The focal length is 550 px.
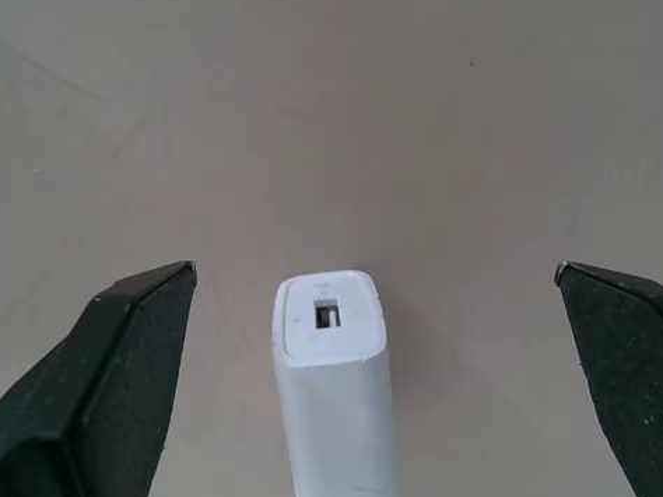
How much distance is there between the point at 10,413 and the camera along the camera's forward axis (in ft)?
0.200

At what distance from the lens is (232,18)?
0.115 meters

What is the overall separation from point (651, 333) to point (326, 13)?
0.085 meters

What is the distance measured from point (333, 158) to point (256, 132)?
1.8 cm

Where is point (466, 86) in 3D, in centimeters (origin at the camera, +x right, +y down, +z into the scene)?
(3.0, -3.6, 12.2)

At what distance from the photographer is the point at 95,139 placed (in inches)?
4.86

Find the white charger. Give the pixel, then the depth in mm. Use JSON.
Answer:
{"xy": [336, 419], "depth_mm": 108}

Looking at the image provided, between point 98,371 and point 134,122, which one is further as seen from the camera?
point 134,122

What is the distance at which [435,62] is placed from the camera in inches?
4.72

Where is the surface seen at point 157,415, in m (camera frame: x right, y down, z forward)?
(-0.026, 0.024, 0.081)

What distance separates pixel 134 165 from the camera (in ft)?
0.414

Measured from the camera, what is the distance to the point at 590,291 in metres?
0.094

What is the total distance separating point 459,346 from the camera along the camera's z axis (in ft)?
0.460

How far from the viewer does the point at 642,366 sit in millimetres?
78

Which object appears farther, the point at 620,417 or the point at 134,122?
the point at 134,122

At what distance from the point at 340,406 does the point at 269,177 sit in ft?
0.178

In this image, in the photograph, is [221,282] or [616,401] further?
[221,282]

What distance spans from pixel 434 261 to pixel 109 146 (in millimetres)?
81
